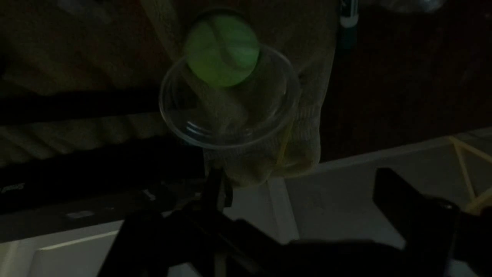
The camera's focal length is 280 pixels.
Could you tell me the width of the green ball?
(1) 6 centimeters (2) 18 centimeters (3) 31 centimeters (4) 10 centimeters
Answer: (1)
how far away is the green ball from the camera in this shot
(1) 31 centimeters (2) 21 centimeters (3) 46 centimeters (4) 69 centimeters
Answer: (2)
